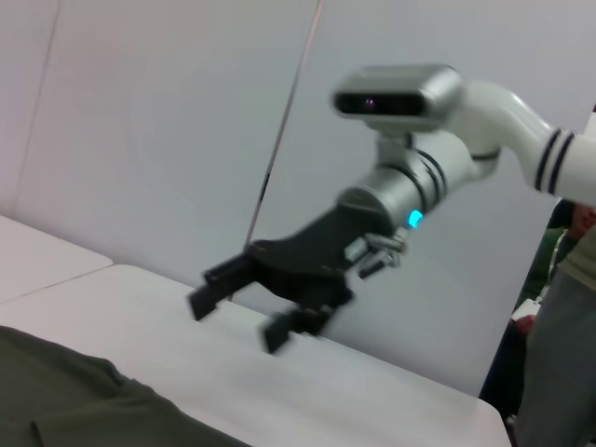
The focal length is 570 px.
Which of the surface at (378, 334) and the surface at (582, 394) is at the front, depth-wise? The surface at (378, 334).
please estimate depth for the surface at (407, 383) Approximately 75.5 cm.
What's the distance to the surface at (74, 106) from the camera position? Approximately 87.1 cm.
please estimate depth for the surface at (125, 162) Approximately 86.8 cm.
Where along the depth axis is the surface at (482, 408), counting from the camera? Approximately 75.7 cm.
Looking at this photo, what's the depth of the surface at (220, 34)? Approximately 81.0 cm.
